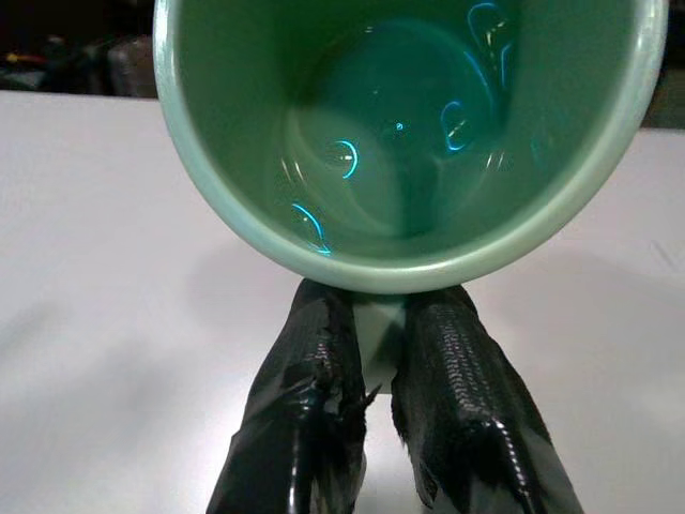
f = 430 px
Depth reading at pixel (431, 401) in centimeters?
6.4 cm
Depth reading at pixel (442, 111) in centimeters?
12.9 cm
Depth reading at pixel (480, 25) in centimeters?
11.7 cm
